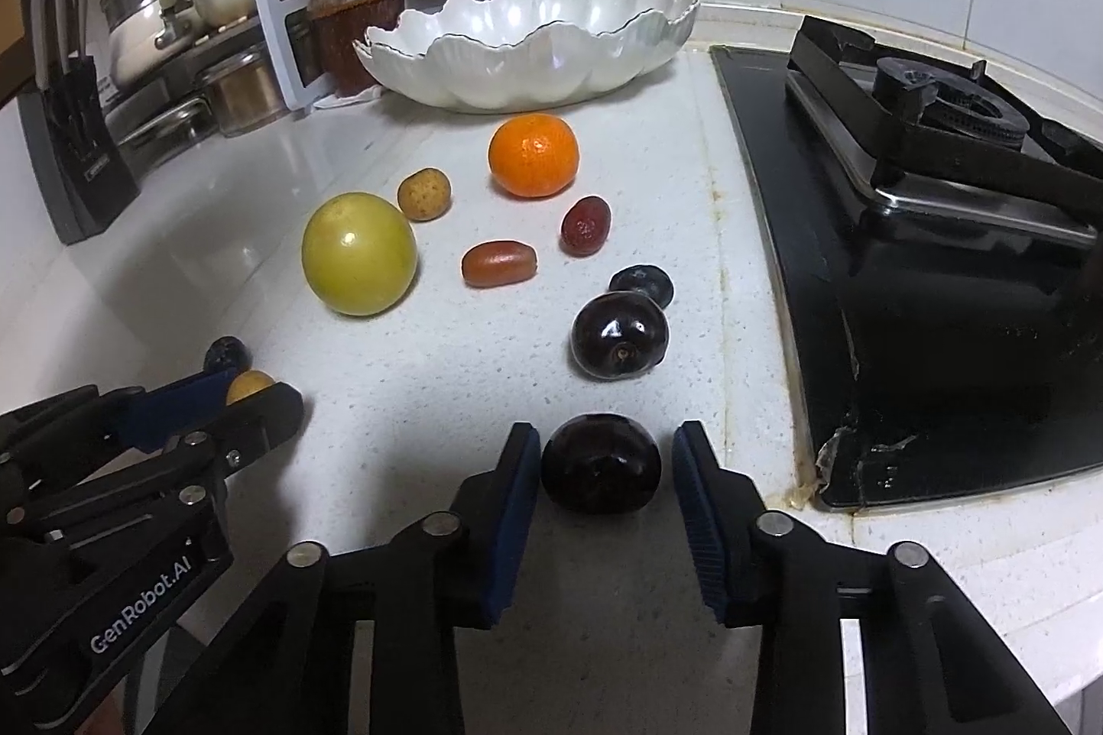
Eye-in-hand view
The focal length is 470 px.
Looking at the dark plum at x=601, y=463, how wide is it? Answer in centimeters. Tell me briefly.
The real width of the dark plum at x=601, y=463 is roughly 3.0 cm.
